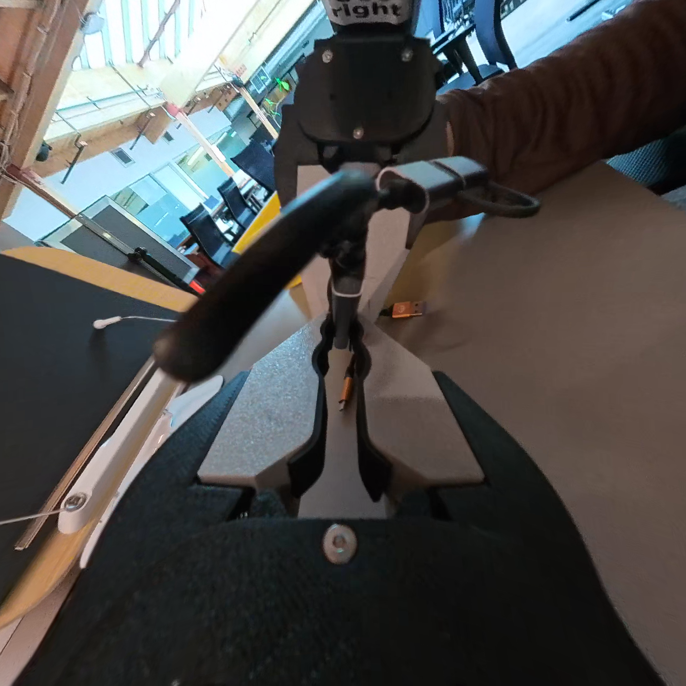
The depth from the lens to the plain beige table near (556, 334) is 6.6 inches.
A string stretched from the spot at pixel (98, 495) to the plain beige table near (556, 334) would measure 13.3 inches.
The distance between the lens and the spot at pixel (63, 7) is 118.8 inches.
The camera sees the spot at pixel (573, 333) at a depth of 6.4 inches.
